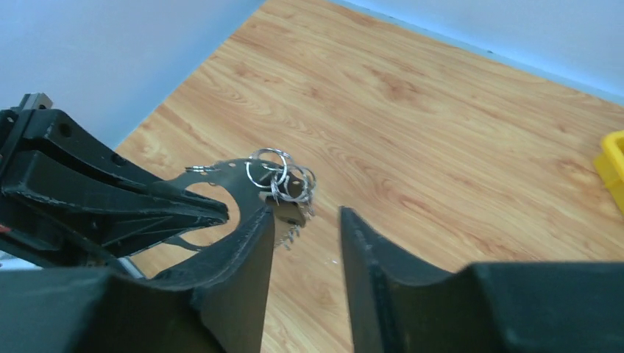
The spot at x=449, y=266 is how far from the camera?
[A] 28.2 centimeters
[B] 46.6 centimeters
B
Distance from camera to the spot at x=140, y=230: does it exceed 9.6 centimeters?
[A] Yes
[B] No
A
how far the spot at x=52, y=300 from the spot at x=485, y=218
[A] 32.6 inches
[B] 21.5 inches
B
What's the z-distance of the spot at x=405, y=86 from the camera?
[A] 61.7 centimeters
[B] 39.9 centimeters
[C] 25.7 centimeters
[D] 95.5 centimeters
A
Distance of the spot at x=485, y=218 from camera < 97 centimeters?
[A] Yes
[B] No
A
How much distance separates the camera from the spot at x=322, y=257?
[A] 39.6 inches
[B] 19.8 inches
B
